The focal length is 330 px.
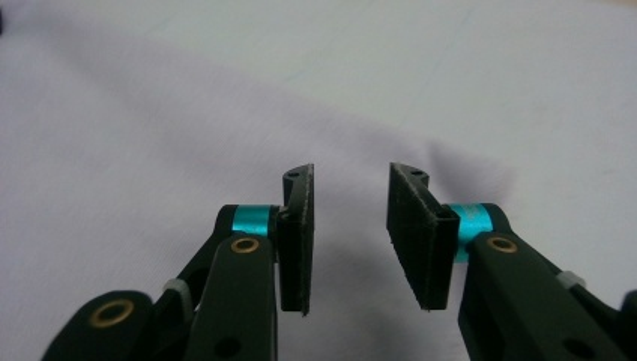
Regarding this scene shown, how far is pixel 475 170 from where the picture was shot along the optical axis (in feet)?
0.502

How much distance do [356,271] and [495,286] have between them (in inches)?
2.87

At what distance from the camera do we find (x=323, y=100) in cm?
18.7

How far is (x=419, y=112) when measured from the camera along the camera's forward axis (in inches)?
6.98

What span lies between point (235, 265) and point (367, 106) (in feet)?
0.453

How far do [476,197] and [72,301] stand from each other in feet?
0.564

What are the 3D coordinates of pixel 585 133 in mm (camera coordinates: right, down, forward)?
(135, -24, 163)

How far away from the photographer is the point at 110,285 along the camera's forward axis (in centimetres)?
13.0

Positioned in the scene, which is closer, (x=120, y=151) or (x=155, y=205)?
(x=155, y=205)

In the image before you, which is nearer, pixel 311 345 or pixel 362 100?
pixel 311 345

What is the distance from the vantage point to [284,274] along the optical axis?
0.076 meters

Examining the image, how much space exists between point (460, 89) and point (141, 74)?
19.8 cm

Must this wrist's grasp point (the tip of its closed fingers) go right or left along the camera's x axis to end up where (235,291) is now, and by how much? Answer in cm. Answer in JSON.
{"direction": "left", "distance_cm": 2.4}

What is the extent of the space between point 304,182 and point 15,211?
0.154m

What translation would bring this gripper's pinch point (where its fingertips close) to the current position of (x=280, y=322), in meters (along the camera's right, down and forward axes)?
(-0.023, 0.045, 0.006)

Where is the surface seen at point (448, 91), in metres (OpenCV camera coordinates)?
(0.075, -0.051, 0.186)

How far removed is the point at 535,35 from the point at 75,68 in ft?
1.013

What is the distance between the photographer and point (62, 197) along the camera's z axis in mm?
157

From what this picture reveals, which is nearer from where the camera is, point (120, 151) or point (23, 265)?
point (23, 265)

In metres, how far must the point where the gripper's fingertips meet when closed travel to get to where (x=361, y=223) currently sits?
0.032

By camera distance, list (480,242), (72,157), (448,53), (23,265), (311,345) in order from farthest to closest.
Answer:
(448,53), (72,157), (23,265), (311,345), (480,242)

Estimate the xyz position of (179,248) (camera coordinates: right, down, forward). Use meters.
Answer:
(-0.058, 0.029, 0.137)

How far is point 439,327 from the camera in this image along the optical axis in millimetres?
114

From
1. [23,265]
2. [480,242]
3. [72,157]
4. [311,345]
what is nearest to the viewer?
[480,242]

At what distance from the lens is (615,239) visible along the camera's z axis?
0.130 meters

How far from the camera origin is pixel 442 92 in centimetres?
18.6

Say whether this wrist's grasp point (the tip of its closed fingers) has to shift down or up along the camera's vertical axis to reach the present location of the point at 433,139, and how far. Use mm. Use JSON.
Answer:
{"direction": "up", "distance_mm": 27}
